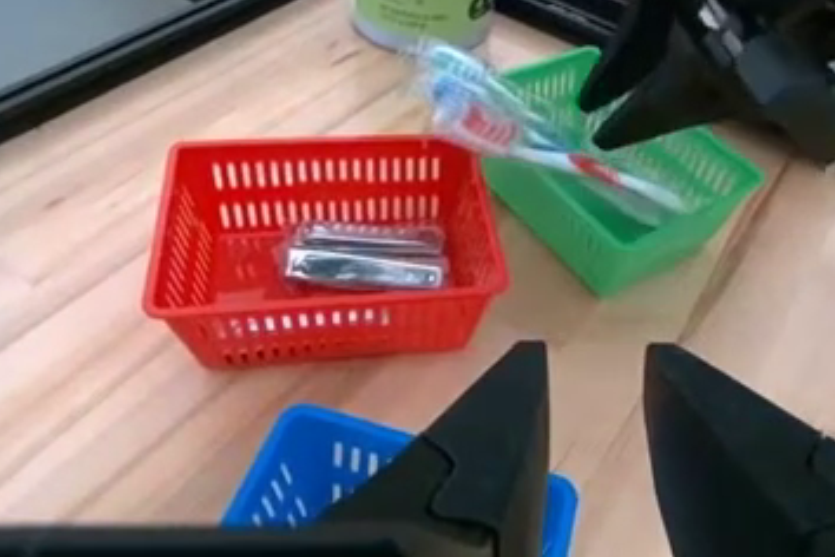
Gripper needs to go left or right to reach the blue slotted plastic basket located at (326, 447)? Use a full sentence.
From the hand's current position, the blue slotted plastic basket located at (326, 447) is to the left.
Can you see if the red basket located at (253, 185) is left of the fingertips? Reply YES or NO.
YES
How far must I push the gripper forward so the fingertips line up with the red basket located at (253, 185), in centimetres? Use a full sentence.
Only counting the approach direction, the red basket located at (253, 185) is forward of the fingertip plane by 28.9 cm.
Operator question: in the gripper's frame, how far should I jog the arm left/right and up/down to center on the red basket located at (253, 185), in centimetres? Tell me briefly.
You'd move 15.5 cm left and 4.9 cm down.
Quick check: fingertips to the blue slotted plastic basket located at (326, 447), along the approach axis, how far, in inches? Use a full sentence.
The along-axis distance from the fingertips to the blue slotted plastic basket located at (326, 447) works out to 5.9 in.
